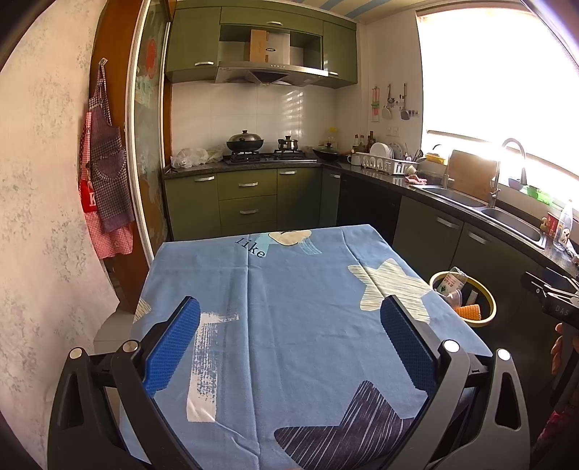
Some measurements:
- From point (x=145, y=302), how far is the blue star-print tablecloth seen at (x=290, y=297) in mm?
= 293
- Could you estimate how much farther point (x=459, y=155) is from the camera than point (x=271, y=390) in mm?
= 837
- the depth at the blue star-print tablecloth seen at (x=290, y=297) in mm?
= 412
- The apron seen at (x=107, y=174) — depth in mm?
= 761
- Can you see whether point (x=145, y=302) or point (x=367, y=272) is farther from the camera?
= point (x=367, y=272)
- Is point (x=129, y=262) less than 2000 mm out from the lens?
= Yes.
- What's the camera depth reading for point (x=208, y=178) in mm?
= 1505
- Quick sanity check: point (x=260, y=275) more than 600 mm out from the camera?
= No.
